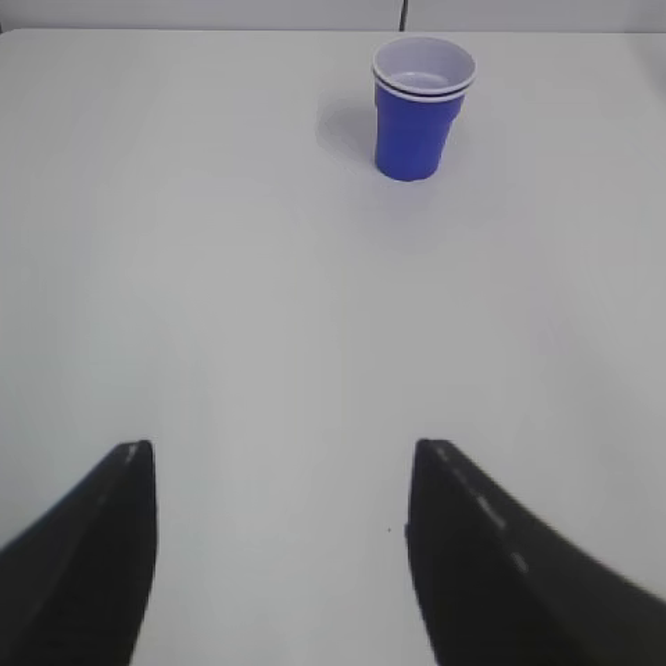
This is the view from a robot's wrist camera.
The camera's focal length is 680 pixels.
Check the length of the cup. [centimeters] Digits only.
10.4
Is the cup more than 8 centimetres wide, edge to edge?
no
